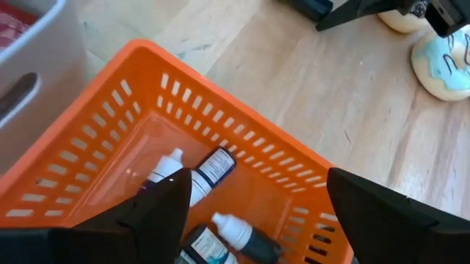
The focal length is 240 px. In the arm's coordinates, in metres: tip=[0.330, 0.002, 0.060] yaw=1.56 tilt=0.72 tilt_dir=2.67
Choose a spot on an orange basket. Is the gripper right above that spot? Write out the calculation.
Orange basket: at (242, 147)
Spot straight below the gripper: (218, 185)
Gap right in the image ≈ 0.008 m
Gap up in the image ≈ 0.022 m
Image right, in the arm's axes = (cos(yaw), sin(yaw)) = (cos(1.56), sin(1.56)) = (0.011, 1.000)
Image up, in the arm's axes = (-sin(yaw), cos(yaw)) = (-1.000, 0.011)
Move = gap right × image right + gap up × image up = 0.008 × (0.011, 1.000) + 0.022 × (-1.000, 0.011) = (-0.022, 0.008) m
Goal = tip + move = (0.330, 0.002) + (-0.022, 0.008) = (0.308, 0.010) m
Length of the move = √((-0.022)² + 0.008²) = 0.023 m
Lined up (within 0.02 m)? 0.023 ≥ 0.02, so no
